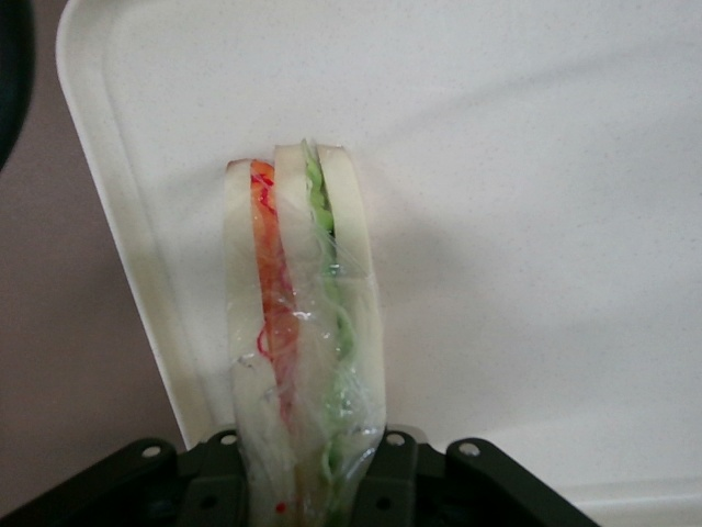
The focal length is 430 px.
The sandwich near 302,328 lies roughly 2.5 inches from the fingertips.
